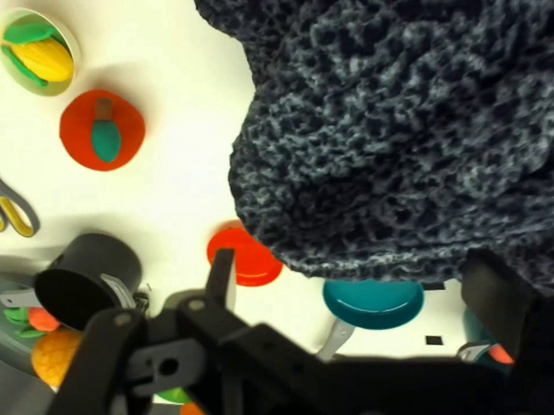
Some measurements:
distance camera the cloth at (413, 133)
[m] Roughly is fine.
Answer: 0.24m.
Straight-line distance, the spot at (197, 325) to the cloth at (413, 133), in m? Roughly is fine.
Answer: 0.18m.
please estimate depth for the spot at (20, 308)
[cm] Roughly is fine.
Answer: 62cm.
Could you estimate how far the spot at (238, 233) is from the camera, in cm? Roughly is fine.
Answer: 51cm.
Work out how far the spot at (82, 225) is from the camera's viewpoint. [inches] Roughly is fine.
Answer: 22in.
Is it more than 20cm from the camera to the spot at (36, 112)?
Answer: Yes.
